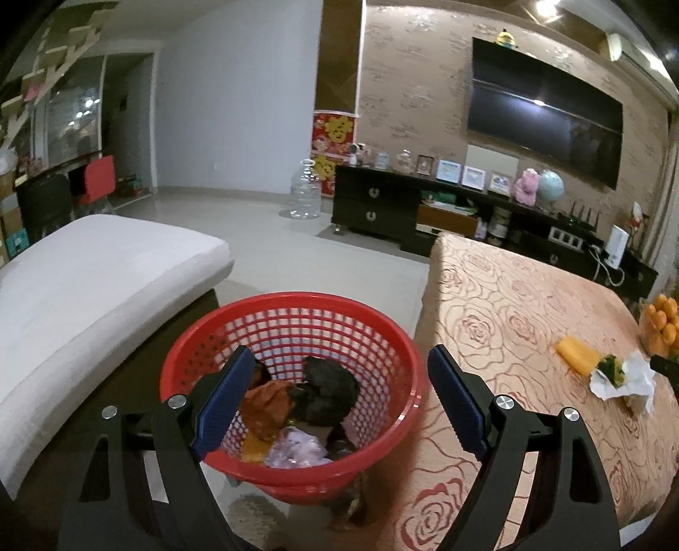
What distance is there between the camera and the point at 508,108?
1.088 meters

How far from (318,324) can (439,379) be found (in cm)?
20.3

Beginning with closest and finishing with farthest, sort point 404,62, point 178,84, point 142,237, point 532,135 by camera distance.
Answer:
point 142,237, point 532,135, point 404,62, point 178,84

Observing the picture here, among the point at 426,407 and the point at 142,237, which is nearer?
the point at 426,407

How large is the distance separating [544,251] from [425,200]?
0.751 meters

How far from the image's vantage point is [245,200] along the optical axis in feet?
7.313

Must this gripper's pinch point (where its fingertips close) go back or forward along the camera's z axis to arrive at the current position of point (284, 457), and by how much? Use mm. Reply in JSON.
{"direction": "forward", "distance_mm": 53}

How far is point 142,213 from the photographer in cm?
202.6

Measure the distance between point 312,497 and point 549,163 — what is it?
2.039 m

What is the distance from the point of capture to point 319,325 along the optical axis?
0.290 meters

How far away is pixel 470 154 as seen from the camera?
1433 mm

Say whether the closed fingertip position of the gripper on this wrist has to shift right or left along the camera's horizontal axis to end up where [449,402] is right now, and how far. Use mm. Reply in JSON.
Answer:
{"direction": "right", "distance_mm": 41}

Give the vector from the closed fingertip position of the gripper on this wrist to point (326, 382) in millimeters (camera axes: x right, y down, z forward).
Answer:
(-13, 66, 121)

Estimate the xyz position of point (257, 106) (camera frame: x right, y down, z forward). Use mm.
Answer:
(-704, -1507, 1801)

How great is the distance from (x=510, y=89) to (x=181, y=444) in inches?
74.94

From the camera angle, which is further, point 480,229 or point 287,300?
point 480,229

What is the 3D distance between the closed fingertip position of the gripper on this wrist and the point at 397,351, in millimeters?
107

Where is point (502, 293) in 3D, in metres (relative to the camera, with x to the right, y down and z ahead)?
(0.307, 0.021, 0.428)

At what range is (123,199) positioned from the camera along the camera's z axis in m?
2.627

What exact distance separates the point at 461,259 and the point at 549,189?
1161mm

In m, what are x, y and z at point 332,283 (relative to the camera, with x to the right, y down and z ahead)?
(-0.031, 0.005, 1.160)

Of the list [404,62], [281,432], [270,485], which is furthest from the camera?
[404,62]

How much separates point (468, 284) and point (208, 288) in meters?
0.492

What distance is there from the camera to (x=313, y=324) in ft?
0.951

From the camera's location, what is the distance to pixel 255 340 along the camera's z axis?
0.278m

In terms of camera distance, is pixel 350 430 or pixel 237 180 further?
pixel 237 180

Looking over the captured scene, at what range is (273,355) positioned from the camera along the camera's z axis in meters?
0.296
